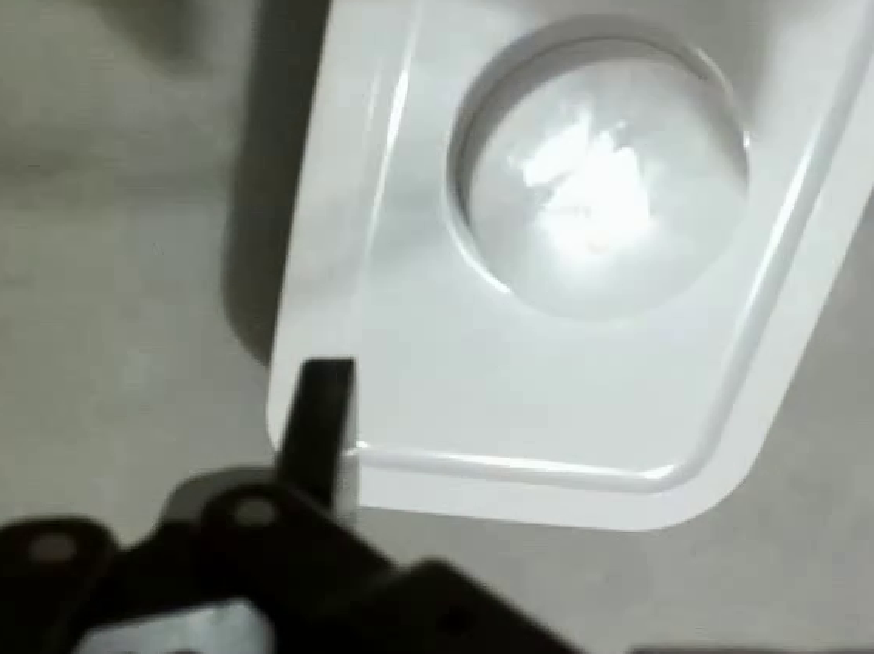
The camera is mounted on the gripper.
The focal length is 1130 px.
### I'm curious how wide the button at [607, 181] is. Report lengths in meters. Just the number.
0.051

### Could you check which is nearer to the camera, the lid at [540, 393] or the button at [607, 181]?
button

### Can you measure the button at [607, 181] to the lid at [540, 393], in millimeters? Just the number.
52

